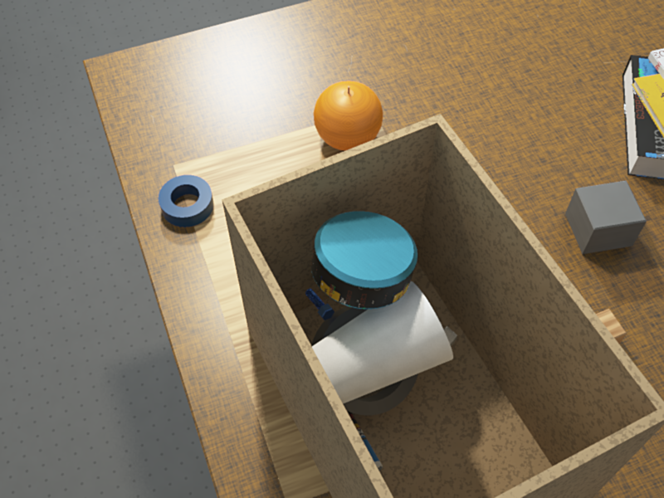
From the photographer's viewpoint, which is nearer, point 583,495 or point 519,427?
point 583,495

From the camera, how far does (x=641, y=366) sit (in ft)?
2.569

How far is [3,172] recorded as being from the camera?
184.0 cm

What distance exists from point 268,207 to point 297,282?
138 mm

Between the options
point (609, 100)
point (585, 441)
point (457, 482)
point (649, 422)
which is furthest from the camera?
point (609, 100)

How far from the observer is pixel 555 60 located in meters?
1.015

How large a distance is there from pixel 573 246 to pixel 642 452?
23.1 cm

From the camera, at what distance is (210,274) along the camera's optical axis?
2.764 ft

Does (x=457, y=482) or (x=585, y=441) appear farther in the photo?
(x=457, y=482)

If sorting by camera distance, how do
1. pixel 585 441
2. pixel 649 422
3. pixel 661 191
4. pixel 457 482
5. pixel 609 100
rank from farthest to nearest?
pixel 609 100 > pixel 661 191 > pixel 457 482 > pixel 585 441 > pixel 649 422

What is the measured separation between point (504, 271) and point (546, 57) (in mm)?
465

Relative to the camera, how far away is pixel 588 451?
51.1 centimetres

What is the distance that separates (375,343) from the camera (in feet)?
2.093

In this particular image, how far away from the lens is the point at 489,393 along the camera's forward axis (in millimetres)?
765

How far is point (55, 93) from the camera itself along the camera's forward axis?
1975mm

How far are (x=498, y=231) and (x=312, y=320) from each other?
0.245m

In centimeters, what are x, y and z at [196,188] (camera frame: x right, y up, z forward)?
(-15.2, 6.7, 88.4)

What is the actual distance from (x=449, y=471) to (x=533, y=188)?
1.142ft

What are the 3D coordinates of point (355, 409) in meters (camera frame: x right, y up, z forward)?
(0.021, -0.145, 0.716)

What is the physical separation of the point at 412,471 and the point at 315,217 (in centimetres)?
25.0

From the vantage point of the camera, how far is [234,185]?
2.976 ft

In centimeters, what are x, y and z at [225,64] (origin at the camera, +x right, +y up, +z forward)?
(-13.7, 23.7, 101.4)
